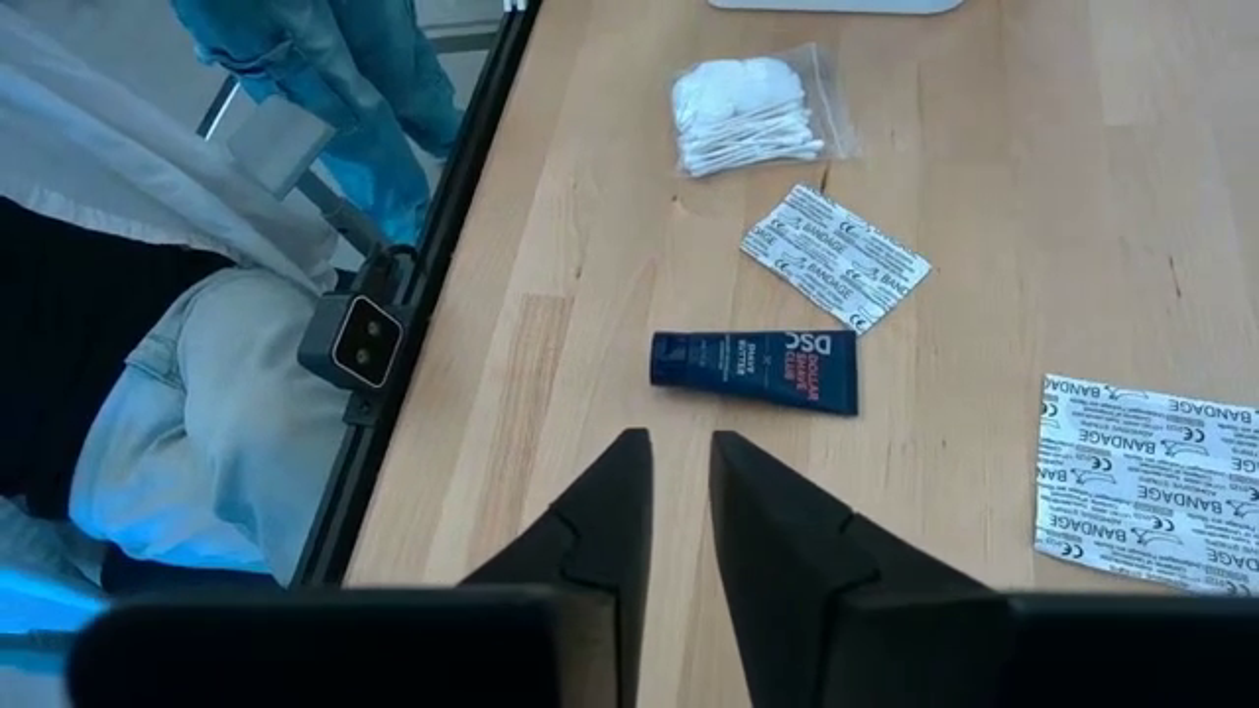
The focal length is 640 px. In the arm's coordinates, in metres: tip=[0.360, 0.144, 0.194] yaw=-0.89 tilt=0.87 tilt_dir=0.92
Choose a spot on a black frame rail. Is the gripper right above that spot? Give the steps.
Black frame rail: pixel (423, 317)
Where the gripper would land: (774, 596)
Error right in the picture ≈ -0.202 m
Error up in the picture ≈ 0.171 m
Picture right, in the arm's axes = (cos(yaw), sin(yaw)) = (cos(-0.89), sin(-0.89)) = (0.629, -0.777)
Picture up, in the arm's axes = (-sin(yaw), cos(yaw)) = (0.777, 0.629)
Move = error right · picture right + error up · picture up = -0.202 · (0.629, -0.777) + 0.171 · (0.777, 0.629) = (0.006, 0.265) m
New position = tip + move = (0.360, 0.144) + (0.006, 0.265) = (0.366, 0.409) m
Distance to move = √(0.006² + 0.265²) = 0.265 m
Lined up (within 0.02 m)? 0.265 ≥ 0.02, so no
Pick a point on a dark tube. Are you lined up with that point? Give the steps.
Dark tube: pixel (758, 370)
Where the gripper would land: (774, 596)
Error right in the picture ≈ 0.003 m
Error up in the picture ≈ 0.103 m
Picture right, in the arm's axes = (cos(yaw), sin(yaw)) = (cos(-0.89), sin(-0.89)) = (0.629, -0.777)
Picture up, in the arm's axes = (-sin(yaw), cos(yaw)) = (0.777, 0.629)
Move = error right · picture right + error up · picture up = 0.003 · (0.629, -0.777) + 0.103 · (0.777, 0.629) = (0.082, 0.062) m
New position = tip + move = (0.360, 0.144) + (0.082, 0.062) = (0.442, 0.206) m
Distance to move = √(0.082² + 0.062²) = 0.103 m
Lined up (within 0.02 m)? 0.103 ≥ 0.02, so no
